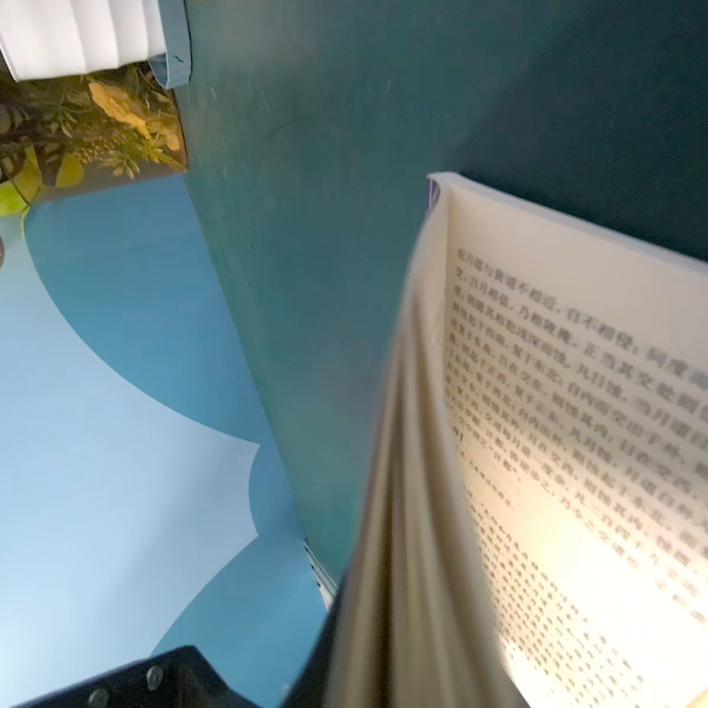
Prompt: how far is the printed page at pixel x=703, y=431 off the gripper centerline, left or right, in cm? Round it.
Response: right by 7cm

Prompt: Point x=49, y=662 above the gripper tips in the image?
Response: no

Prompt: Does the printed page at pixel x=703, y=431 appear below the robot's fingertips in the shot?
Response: no

